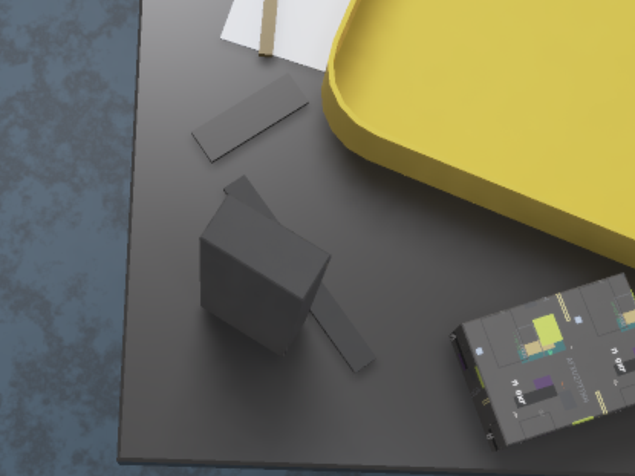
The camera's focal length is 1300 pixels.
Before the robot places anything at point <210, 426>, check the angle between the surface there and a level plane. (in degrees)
about 0°
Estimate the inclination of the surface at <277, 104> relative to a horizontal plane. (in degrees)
about 0°
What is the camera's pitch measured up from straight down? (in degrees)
about 15°
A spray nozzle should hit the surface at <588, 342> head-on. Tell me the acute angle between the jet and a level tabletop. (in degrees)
about 90°
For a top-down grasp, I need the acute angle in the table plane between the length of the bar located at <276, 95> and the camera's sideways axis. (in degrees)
about 34°
